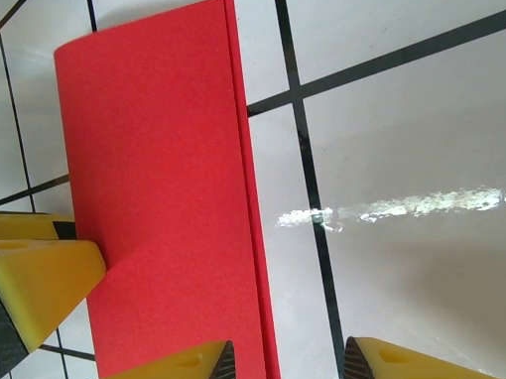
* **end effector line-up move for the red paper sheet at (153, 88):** left 5.1 cm; up 4.9 cm
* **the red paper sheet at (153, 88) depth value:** 14.7 cm
